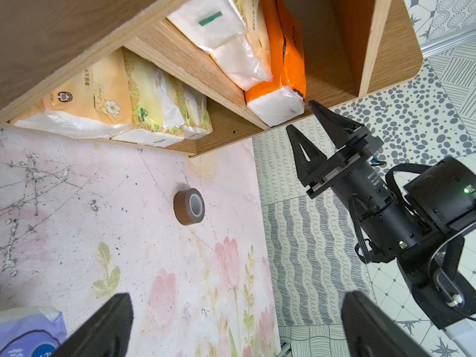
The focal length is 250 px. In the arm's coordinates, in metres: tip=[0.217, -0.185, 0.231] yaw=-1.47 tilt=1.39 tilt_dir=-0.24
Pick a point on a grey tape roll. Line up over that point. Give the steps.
Grey tape roll: pixel (190, 206)
Going straight down, the gripper lands at: (15, 339)
Gap right in the picture ~ 0.175 m
Gap up in the picture ~ 0.197 m
Picture right, in the arm's axes = (cos(yaw), sin(yaw)) = (cos(-1.47), sin(-1.47)) = (0.101, -0.995)
Picture up, in the arm's axes = (-sin(yaw), cos(yaw)) = (0.995, 0.101)
Move = gap right * picture right + gap up * picture up = 0.175 * (0.101, -0.995) + 0.197 * (0.995, 0.101) = (0.214, -0.154) m
Goal = tip + move = (0.217, -0.185) + (0.214, -0.154) = (0.431, -0.339) m
Distance to move = sqrt(0.214**2 + (-0.154)**2) = 0.264 m
Lined up to begin with (within 0.02 m)? 0.264 >= 0.02, so no
